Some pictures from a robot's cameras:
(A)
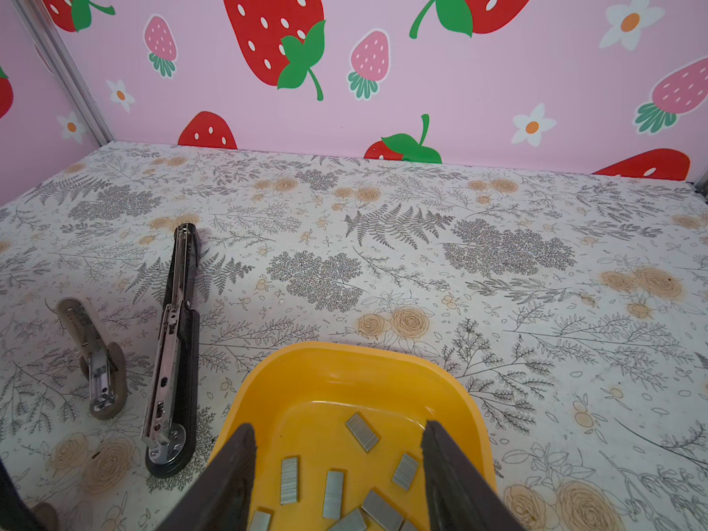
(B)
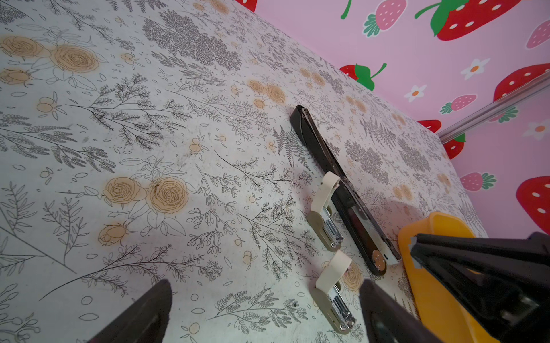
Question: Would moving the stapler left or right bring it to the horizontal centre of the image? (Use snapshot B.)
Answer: left

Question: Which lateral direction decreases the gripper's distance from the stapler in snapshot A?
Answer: left

